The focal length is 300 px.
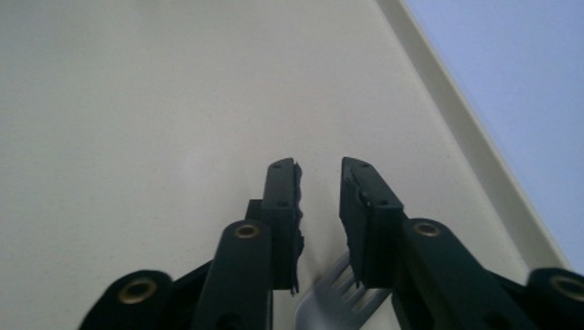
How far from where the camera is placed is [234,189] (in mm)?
144

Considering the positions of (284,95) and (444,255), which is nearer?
(444,255)

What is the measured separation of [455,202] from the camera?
0.14m

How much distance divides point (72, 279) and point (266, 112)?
11.7 centimetres

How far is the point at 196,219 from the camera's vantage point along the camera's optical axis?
0.14 meters

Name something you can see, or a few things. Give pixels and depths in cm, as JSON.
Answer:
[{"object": "silver metal fork", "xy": [338, 292], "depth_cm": 12.3}]

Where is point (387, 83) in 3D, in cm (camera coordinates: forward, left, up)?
(17.4, -5.6, 4.8)

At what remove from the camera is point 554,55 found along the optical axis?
19.1cm

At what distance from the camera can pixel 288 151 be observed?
6.06 inches

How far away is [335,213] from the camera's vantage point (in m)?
0.14

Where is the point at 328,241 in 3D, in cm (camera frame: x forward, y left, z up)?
(13.6, -1.7, -3.5)

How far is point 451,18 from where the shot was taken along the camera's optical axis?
0.666 feet

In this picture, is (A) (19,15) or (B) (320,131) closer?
(B) (320,131)

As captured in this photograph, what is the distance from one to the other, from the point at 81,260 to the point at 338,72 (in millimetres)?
160

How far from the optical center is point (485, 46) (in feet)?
0.63

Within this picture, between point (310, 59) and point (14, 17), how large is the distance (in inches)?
7.27

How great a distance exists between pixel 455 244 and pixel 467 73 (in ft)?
0.51

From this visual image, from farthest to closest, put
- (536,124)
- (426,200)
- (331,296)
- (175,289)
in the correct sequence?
(536,124), (426,200), (331,296), (175,289)
